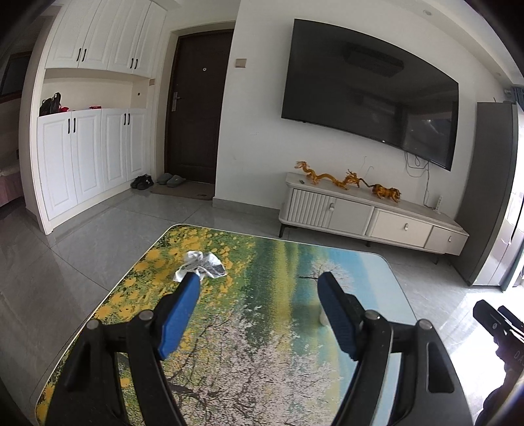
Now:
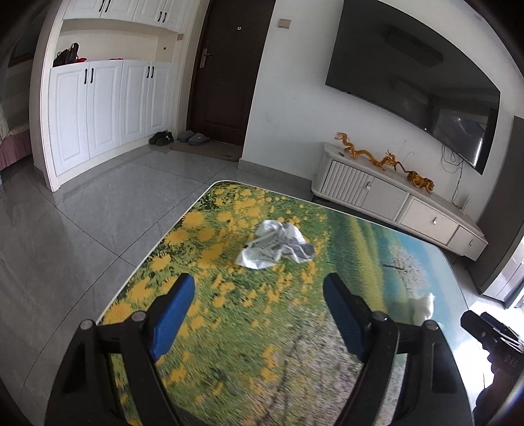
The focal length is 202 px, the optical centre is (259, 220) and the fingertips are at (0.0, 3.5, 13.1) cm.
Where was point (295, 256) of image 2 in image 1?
[210, 273]
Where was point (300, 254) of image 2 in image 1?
[212, 272]
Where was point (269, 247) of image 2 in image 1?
[192, 268]
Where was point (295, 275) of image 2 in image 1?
[215, 287]
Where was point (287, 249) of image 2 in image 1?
[201, 269]
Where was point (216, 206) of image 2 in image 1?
[169, 244]
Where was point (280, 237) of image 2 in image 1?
[197, 261]
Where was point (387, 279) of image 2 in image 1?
[300, 287]
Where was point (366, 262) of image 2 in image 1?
[282, 276]
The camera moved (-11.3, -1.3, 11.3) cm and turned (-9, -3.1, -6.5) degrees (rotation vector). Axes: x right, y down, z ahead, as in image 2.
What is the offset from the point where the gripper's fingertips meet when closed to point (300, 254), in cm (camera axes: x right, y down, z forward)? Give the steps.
Match in image 1: (212, 272)
Lens distortion: small
With the camera's turn undone = (212, 272) rotated by (9, 3.1, 6.5) degrees = (221, 234)
Parallax in x = 221 - 300 = -79 px
Pixels from centre = 221 - 259 = -38 px
Depth = (focal length * move right - pixels from centre * move ahead) / parallax = (202 * (-11.3) - (-38) * 11.3) / (-79) = (-2282.6 - (-429.4)) / (-79) = -1853.2 / (-79) = 23.5 cm
Right of the camera ≈ 4.9 cm
Down from the camera ≈ 3.9 cm
Offset = (right, down, depth) - fingertips = (4.9, 3.9, 23.5) - (0.0, 3.5, 13.1) = (4.9, 0.4, 10.4) cm
Between the fingers? no
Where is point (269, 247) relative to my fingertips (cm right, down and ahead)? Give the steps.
Match in image 1: (192, 268)
Lens distortion: too large to triangulate
Depth by eye ≈ 22.2 cm
Right of the camera = (x - centre x) * depth / focal length = (269 - 259) * 22.2 / 202 = 1.1 cm
Down from the camera = (y - centre y) * depth / focal length = (247 - 220) * 22.2 / 202 = 3.0 cm
Offset = (right, down, depth) - fingertips = (1.1, 3.0, 22.2) - (0.0, 3.5, 13.1) = (1.1, -0.5, 9.1) cm
Between the fingers? no
